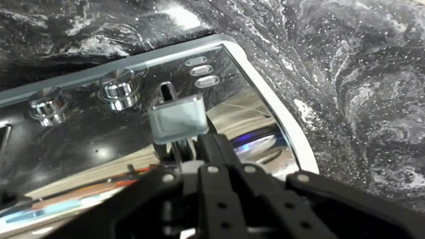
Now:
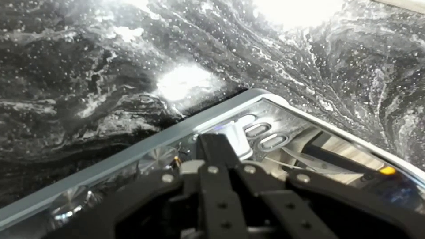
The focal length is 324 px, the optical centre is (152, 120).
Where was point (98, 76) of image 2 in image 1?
[85, 2]
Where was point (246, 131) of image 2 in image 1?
[193, 69]
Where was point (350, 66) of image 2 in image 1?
[317, 33]
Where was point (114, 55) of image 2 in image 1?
out of view
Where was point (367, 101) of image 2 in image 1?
[327, 68]
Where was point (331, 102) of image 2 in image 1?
[292, 62]
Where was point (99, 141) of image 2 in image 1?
[81, 57]
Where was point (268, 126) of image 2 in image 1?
[211, 68]
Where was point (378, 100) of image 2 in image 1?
[338, 69]
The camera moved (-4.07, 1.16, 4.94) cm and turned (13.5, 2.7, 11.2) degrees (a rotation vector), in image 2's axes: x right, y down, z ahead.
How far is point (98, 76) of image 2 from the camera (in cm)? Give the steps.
In image 1: (85, 2)
Lens distortion: small
Without the rotation = (85, 2) rotated by (-13.5, -2.7, -11.2) degrees = (59, 98)
Shift in x = 59 - 98 = -39 px
Pixels from centre = 59 - 152 = -93 px
Depth = (focal length * move right - pixels from centre * move ahead) / shift = (324 * (-4.07) - (-93) * 4.94) / (-39) = (-1318.68 - (-459.42)) / (-39) = -859.26 / (-39) = 22.0 cm
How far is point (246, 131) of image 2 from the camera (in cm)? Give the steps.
In image 1: (193, 69)
Lens distortion: small
Without the rotation = (193, 69) rotated by (-13.5, -2.7, -11.2) degrees = (174, 140)
Shift in x = 174 - 246 = -72 px
Pixels from centre = 174 - 152 = 22 px
Depth = (focal length * move right - pixels from centre * move ahead) / shift = (324 * (-4.07) - 22 * 4.94) / (-72) = (-1318.68 - 108.68) / (-72) = -1427.36 / (-72) = 19.8 cm
